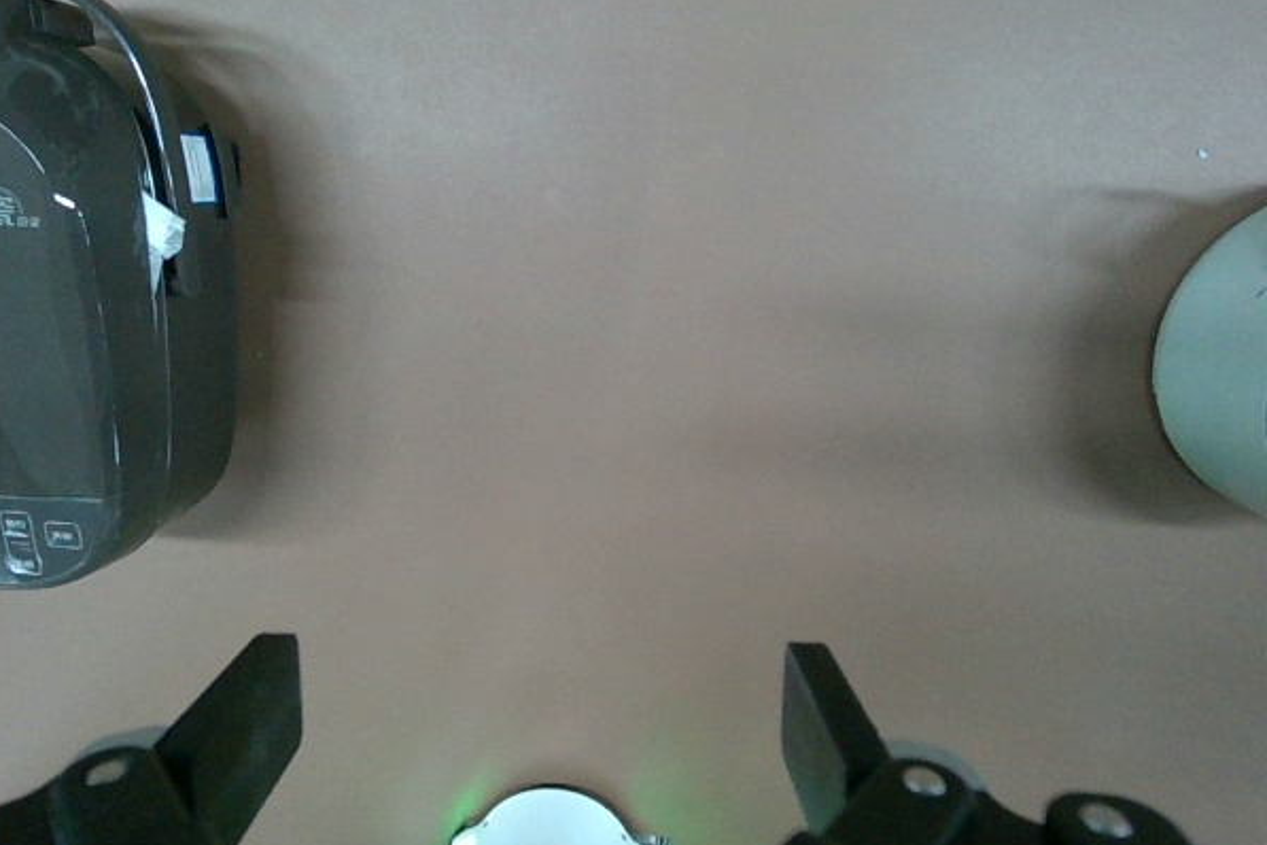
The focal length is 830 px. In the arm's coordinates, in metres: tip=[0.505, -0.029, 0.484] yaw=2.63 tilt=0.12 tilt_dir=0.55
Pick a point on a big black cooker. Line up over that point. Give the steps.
Big black cooker: at (37, 283)
Going straight down, the gripper lands at: (617, 336)
Offset right in the picture ~ -0.315 m
Offset up in the picture ~ 0.064 m
Picture right, in the arm's axes = (cos(yaw), sin(yaw)) = (cos(2.63), sin(2.63)) = (-0.872, 0.490)
Picture up, in the arm's axes = (-sin(yaw), cos(yaw)) = (-0.490, -0.872)
Move = offset right * picture right + offset up * picture up = -0.315 * (-0.872, 0.490) + 0.064 * (-0.490, -0.872) = (0.243, -0.210) m
New position = tip + move = (0.505, -0.029) + (0.243, -0.210) = (0.748, -0.239) m
Distance to move = sqrt(0.243**2 + (-0.210)**2) = 0.321 m
Already lined up (within 0.02 m)? 0.321 >= 0.02, so no
